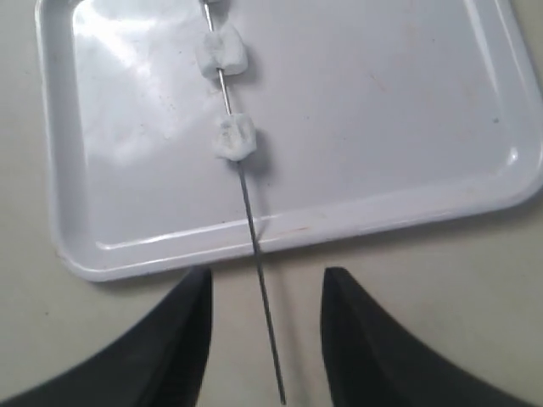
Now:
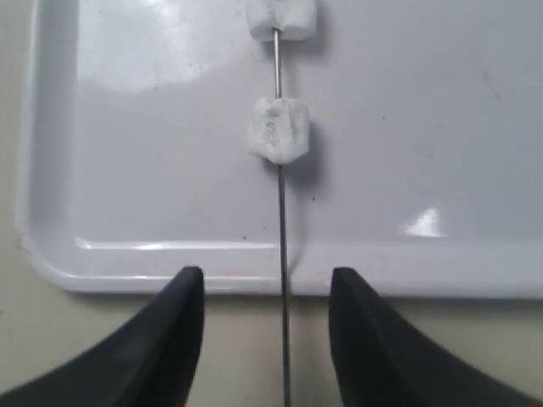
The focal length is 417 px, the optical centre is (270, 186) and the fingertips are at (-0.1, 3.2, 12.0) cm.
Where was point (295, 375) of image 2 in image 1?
[274, 314]
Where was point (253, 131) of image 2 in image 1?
[215, 141]
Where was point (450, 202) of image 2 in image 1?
[364, 167]
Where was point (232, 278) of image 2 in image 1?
[216, 250]
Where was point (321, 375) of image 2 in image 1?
[293, 311]
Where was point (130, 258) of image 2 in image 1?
[139, 249]
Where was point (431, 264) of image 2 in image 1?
[360, 212]
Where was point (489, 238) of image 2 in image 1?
[398, 186]
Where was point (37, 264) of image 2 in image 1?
[71, 267]
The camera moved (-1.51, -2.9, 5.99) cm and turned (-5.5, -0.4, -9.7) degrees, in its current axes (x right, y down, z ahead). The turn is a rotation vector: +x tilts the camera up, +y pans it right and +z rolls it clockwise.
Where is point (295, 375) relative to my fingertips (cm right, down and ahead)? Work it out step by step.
Match in image 1: (274, 314)
Lens distortion: small
With the camera's turn undone = (274, 314) rotated by (5.5, 0.4, 9.7) degrees = (259, 271)
Shift in y = 271 - 375 = -104 px
Pixels from centre = 271 - 186 = 85 px
Depth = (focal length × move down - pixels from centre × move ahead) / shift = (417 × (-2.9) - 85 × 5.99) / (-104) = (-1209.3 - 509.15) / (-104) = -1718.45 / (-104) = 16.5 cm
Right of the camera = (x - centre x) × depth / focal length = (295 - 270) × 16.5 / 417 = 1.0 cm
Down from the camera = (y - centre y) × depth / focal length = (375 - 186) × 16.5 / 417 = 7.5 cm
Offset = (right, down, depth) - fingertips = (1.0, 7.5, 16.5) - (-0.1, 3.2, 12.0) = (1.1, 4.3, 4.5) cm
Between the fingers? no
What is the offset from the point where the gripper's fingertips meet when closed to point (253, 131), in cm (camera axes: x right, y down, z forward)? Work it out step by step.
Match in image 1: (215, 141)
Lens distortion: small
With the camera's turn undone = (215, 141) rotated by (5.5, 0.4, 9.7) degrees = (229, 92)
Shift in y = 92 - 131 = -39 px
Pixels from centre = 92 - 186 = -94 px
Depth = (focal length × move down - pixels from centre × move ahead) / shift = (417 × (-2.9) - (-94) × 5.99) / (-39) = (-1209.3 - (-563.06)) / (-39) = -646.24 / (-39) = 16.6 cm
Right of the camera = (x - centre x) × depth / focal length = (253 - 270) × 16.6 / 417 = -0.7 cm
Down from the camera = (y - centre y) × depth / focal length = (131 - 186) × 16.6 / 417 = -2.2 cm
Offset = (right, down, depth) - fingertips = (-0.7, -2.2, 16.6) - (-0.1, 3.2, 12.0) = (-0.6, -5.4, 4.6) cm
Between the fingers? no
